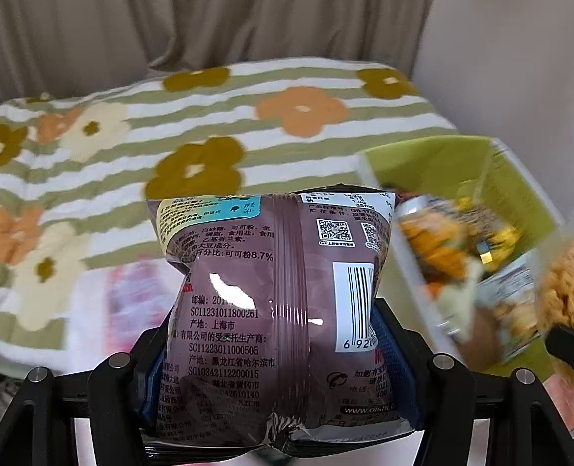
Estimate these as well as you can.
Check if the spot at (x=112, y=334) is closer to camera than the spot at (x=438, y=39). Write 1 for yes and 0 for no.
1
Tell me the distance from the viewpoint to the spot at (x=420, y=121). Use inches.
The picture puts the spot at (x=420, y=121) at a depth of 35.7 inches.
At what distance from the camera does the spot at (x=536, y=222) appear (inches)?
The distance between the camera and the spot at (x=536, y=222) comes out to 12.5 inches.
Checking: how far is the spot at (x=363, y=12) from my camera right now (inches)?
The distance between the camera and the spot at (x=363, y=12) comes out to 43.0 inches.
